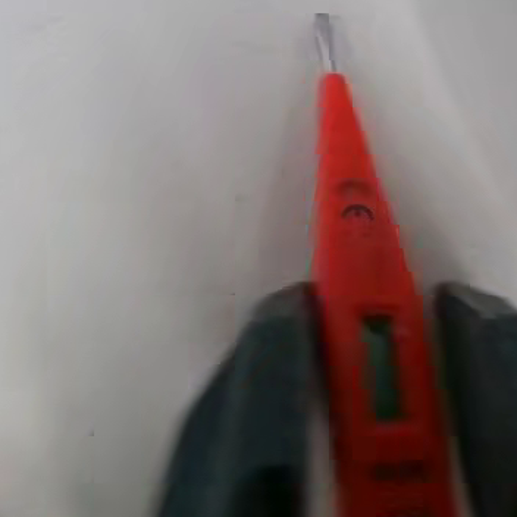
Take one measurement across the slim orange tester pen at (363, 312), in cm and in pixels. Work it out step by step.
Physical size ~ 1.5 cm
Endpoints: (320, 317), (422, 306)
Size in pixels = sqrt((422 - 320)**2 + (317 - 306)**2) = 103 px
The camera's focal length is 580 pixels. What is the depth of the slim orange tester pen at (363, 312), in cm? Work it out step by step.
Distance from the camera = focal length * physical size / size in pixels = 580 * 1.5 / 103 = 8.4 cm
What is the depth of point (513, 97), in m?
0.11
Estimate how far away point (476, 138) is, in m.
0.11
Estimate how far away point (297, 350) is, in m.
0.08
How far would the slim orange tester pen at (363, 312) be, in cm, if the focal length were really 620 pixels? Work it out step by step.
Distance from the camera = focal length * physical size / size in pixels = 620 * 1.5 / 103 = 9.0 cm
